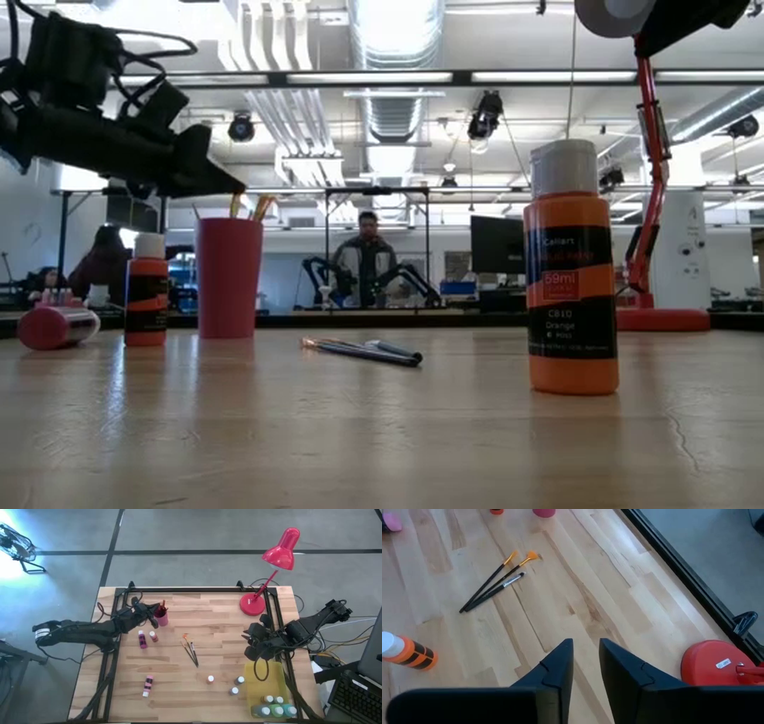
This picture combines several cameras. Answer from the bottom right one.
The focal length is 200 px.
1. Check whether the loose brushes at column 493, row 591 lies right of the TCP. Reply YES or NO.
NO
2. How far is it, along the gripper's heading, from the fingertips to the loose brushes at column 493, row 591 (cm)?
I'd say 26.8 cm.
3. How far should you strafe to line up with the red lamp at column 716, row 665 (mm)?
Should be 251 mm to the right.
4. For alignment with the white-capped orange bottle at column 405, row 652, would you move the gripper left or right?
For the white-capped orange bottle at column 405, row 652, it's left.
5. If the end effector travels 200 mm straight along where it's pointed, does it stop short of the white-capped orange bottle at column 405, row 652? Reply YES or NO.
NO
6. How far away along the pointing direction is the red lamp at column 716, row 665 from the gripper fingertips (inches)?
It's 7.8 in.
